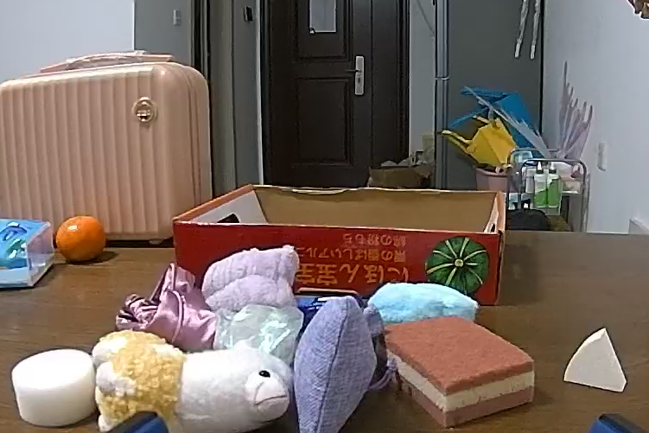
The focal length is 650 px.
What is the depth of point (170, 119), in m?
0.773
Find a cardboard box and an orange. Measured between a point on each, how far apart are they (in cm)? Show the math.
Cardboard box: at (358, 241), depth: about 60.7 cm
Orange: at (79, 238), depth: about 73.8 cm
Offset in the image plane: about 35.4 cm
Depth offset = 73.8 - 60.7 = 13.1 cm
Total distance = sqrt(offset in the image plane^2 + depth offset^2) = sqrt(35.4^2 + 13.1^2) = 37.7 cm
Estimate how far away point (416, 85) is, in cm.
500.5
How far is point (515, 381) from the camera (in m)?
0.410
